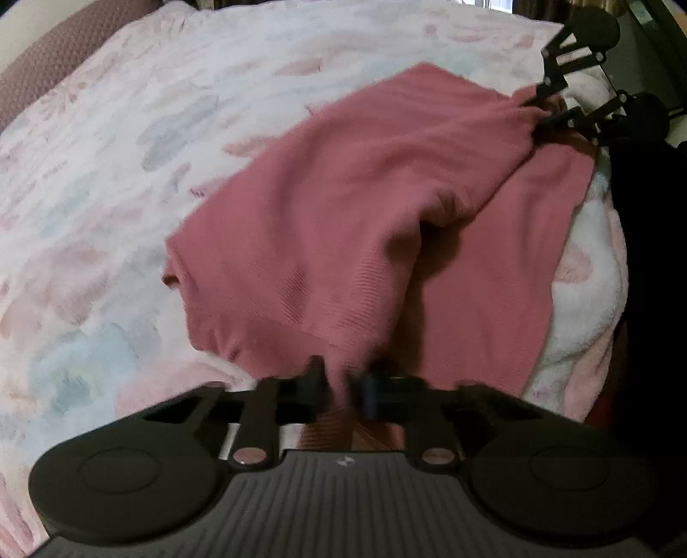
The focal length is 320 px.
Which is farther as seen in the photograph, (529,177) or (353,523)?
(529,177)

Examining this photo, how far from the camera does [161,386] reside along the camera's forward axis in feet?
0.569

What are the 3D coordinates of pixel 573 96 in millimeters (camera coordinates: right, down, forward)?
(288, -236, 274)

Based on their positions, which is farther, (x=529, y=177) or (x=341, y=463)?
(x=529, y=177)

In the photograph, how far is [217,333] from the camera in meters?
0.171

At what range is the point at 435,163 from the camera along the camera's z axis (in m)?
0.222

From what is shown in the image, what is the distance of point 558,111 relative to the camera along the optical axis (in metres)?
0.260

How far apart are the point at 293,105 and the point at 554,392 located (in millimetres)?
354

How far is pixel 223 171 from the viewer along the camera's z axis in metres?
0.271

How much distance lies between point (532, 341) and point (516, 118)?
0.213 meters

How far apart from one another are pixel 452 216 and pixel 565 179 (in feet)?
0.457

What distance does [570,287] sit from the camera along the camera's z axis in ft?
0.560

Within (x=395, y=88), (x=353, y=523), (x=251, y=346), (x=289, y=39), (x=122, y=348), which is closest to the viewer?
(x=353, y=523)

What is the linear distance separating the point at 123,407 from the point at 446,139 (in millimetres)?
313

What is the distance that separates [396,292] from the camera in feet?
0.493

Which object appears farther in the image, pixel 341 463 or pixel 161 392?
pixel 161 392

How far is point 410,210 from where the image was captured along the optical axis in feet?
0.537

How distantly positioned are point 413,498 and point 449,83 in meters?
0.385

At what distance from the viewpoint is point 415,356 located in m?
0.160

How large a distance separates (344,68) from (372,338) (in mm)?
415

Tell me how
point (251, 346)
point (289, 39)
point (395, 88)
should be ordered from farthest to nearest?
1. point (289, 39)
2. point (395, 88)
3. point (251, 346)

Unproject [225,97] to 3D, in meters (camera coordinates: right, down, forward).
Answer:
(-0.179, -0.282, 0.401)

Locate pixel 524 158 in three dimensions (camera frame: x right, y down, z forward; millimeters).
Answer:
(156, -110, 233)
